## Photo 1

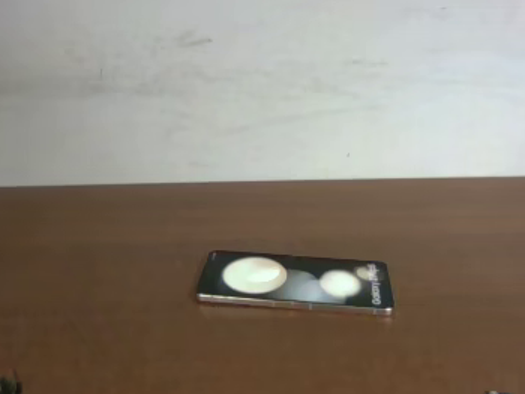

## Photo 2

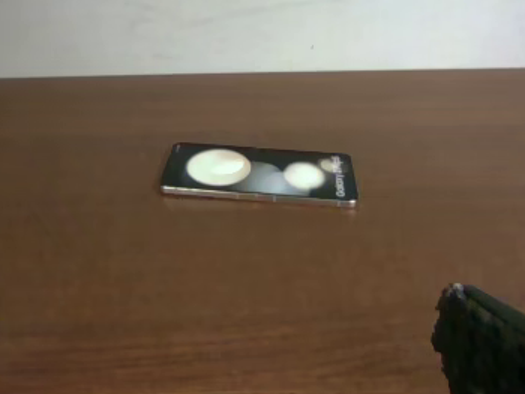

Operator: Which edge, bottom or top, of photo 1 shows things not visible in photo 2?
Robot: Top.
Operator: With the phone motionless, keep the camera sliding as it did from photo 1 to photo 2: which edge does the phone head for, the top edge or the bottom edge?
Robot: The top edge.
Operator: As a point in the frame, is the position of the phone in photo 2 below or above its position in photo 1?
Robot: Above.
